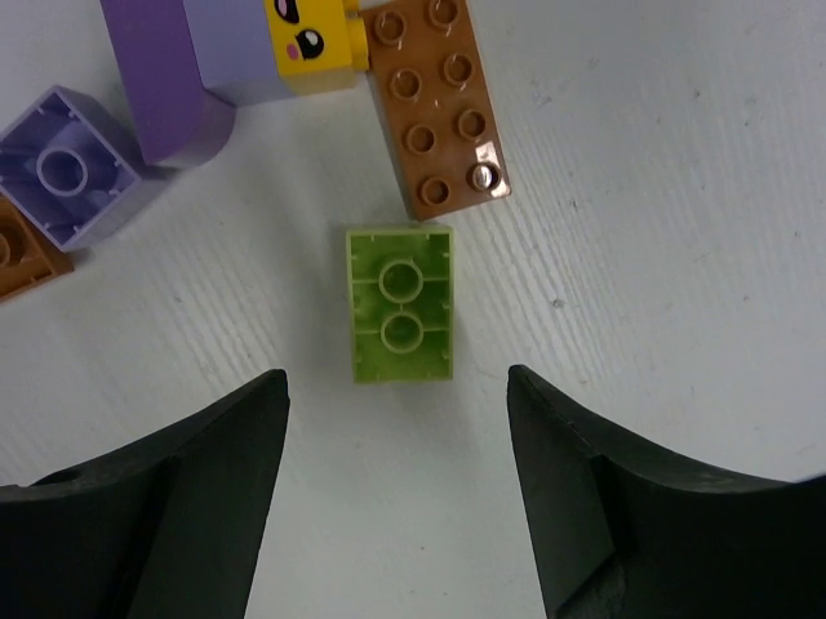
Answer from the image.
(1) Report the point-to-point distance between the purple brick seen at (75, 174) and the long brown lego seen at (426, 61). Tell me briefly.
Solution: 4.2 in or so.
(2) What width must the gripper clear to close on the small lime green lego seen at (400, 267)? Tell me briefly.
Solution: I'd put it at 1.2 in.
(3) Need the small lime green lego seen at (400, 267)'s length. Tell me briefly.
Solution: around 1.9 in
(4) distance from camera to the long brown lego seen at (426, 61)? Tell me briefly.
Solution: Estimated at 5.9 in.
